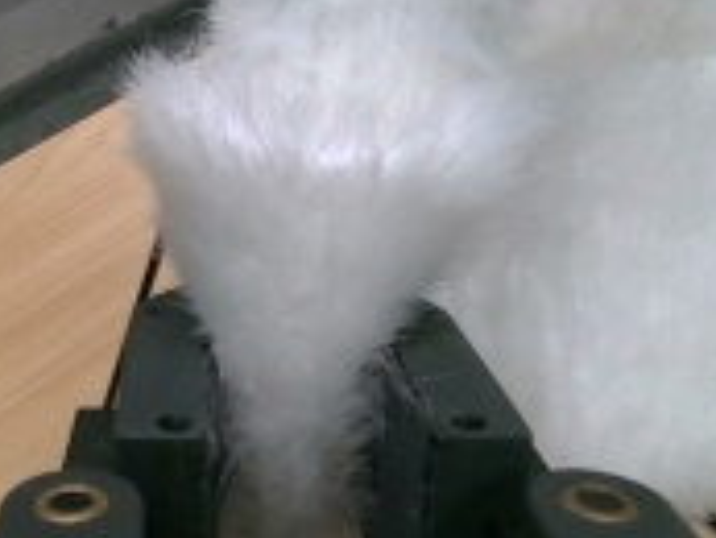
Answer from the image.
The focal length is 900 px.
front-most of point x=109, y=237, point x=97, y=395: point x=97, y=395
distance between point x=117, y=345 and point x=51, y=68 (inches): 47.4
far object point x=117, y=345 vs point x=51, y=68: point x=51, y=68
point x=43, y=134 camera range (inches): 52.7
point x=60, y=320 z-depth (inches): 14.9
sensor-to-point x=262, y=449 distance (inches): 3.7
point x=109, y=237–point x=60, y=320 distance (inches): 2.1
